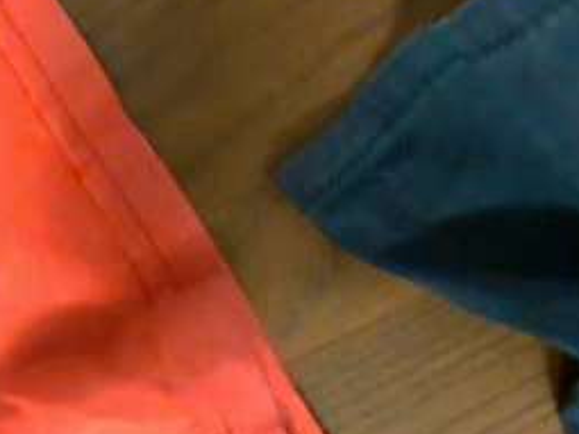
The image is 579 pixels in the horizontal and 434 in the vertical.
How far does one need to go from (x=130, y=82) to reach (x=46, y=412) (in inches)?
3.26

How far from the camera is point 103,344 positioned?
0.564ft

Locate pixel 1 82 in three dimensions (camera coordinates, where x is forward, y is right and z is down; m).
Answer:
(0.175, -0.071, -0.034)

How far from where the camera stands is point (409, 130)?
17.8cm

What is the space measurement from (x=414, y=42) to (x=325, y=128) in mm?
27

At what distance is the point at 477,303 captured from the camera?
17.8cm

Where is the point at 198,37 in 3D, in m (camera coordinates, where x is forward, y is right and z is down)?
(0.181, -0.022, -0.043)

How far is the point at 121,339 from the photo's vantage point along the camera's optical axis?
172mm

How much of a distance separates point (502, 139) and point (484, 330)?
43 mm

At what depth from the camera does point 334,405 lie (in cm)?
17.6

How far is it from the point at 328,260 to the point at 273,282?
1.4 cm

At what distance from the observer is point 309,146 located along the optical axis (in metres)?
0.18

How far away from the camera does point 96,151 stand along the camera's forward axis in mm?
176

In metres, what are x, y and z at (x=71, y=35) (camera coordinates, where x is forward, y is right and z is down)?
(0.178, -0.053, -0.045)

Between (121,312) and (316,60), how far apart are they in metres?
0.08

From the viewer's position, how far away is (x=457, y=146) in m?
0.18

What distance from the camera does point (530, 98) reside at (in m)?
0.17

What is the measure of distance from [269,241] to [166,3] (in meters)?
0.06
